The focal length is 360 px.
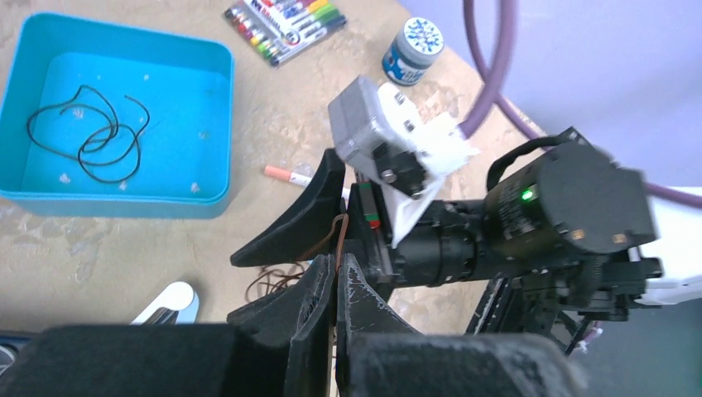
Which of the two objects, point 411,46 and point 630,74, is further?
point 630,74

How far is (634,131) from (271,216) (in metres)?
0.575

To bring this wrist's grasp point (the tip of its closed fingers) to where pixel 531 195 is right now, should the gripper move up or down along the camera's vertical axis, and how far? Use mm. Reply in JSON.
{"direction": "up", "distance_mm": 28}

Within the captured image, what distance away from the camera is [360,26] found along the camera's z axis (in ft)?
1.760

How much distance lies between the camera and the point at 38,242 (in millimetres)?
323

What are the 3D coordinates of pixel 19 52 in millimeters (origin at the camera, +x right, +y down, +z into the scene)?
(-300, -133, 315)

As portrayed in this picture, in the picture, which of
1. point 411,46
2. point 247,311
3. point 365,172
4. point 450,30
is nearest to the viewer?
point 365,172

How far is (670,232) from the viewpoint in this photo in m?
0.215

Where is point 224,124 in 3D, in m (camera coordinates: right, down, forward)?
(-0.154, -0.091, 0.416)

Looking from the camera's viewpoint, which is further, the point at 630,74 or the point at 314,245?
the point at 630,74

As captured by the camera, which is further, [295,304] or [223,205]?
[223,205]

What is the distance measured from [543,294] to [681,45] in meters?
0.441

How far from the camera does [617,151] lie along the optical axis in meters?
0.599

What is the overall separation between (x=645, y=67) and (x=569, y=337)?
0.386m

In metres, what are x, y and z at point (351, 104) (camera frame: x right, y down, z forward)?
(-0.002, -0.044, 0.161)

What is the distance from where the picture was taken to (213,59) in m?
0.406

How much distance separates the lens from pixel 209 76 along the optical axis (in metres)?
0.427

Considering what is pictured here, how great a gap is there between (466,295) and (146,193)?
393 millimetres

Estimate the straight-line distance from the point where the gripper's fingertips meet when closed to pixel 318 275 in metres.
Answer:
0.036

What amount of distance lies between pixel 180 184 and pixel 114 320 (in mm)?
143

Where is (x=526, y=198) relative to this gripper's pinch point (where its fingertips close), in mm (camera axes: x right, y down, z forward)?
(89, -27, 21)

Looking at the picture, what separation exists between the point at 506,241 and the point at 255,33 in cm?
41.7

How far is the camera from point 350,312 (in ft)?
0.278

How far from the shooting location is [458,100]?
0.559 meters

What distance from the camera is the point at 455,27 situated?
1.940ft

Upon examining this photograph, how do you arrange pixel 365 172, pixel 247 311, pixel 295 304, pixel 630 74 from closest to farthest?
pixel 295 304 → pixel 365 172 → pixel 247 311 → pixel 630 74

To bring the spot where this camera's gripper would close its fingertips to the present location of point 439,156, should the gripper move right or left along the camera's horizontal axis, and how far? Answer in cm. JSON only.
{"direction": "right", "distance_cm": 4.1}
